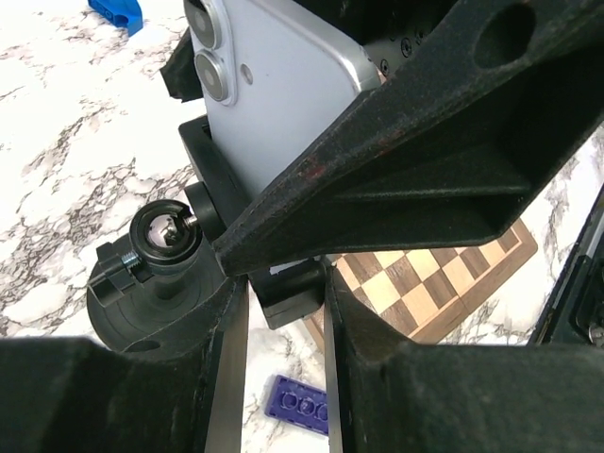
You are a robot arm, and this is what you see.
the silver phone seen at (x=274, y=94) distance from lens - 10 cm.
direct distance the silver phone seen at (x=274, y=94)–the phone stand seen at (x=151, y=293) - 23 cm.
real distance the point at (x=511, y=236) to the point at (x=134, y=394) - 45 cm.
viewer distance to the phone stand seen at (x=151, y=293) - 28 cm.
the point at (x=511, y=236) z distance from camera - 42 cm.
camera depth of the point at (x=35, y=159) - 30 cm.
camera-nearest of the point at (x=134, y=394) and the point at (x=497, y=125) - The point at (x=134, y=394).
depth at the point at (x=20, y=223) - 28 cm.
